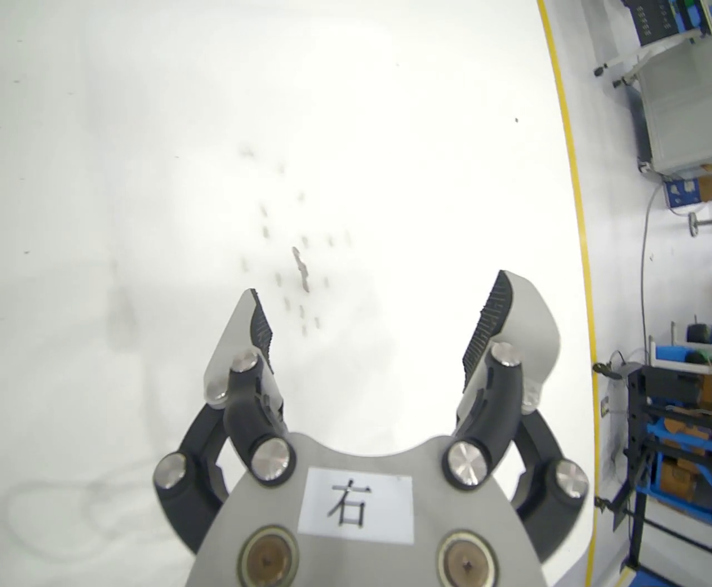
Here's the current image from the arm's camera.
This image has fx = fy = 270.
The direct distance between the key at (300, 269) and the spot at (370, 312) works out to 59 mm.
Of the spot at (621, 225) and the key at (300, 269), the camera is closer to the key at (300, 269).
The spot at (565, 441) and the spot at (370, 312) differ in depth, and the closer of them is the spot at (370, 312).
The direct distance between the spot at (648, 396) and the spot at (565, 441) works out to 2140 mm.
